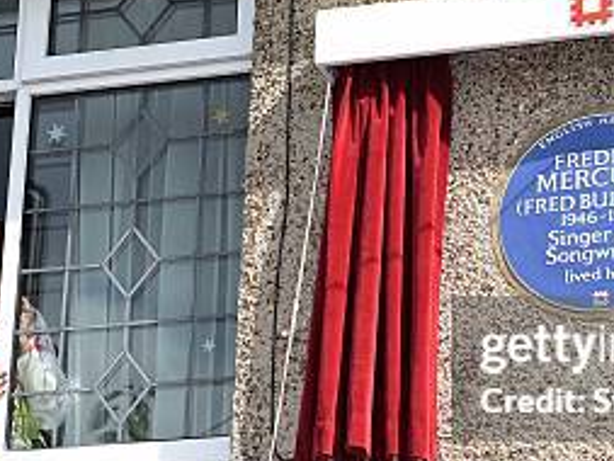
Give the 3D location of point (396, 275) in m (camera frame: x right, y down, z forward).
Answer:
(0.30, 0.15, 9.60)

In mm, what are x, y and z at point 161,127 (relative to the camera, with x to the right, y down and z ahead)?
(-537, -380, 10514)

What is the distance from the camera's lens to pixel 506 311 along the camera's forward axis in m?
9.53

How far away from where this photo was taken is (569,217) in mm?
9551

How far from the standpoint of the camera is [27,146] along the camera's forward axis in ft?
34.8

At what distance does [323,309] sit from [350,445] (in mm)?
540

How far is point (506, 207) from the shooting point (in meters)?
9.66

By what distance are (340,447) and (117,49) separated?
2.03m

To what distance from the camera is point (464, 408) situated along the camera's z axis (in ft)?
31.0

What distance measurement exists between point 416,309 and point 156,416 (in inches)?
44.9

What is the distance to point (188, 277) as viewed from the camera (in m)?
10.3

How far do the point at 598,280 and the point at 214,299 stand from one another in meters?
1.49

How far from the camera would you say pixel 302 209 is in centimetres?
997

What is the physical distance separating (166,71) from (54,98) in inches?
17.9

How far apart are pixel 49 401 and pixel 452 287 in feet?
5.30

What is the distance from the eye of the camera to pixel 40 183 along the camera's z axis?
10.6 m

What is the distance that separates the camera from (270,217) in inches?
394

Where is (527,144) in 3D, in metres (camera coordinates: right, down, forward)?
(0.75, -0.29, 9.71)
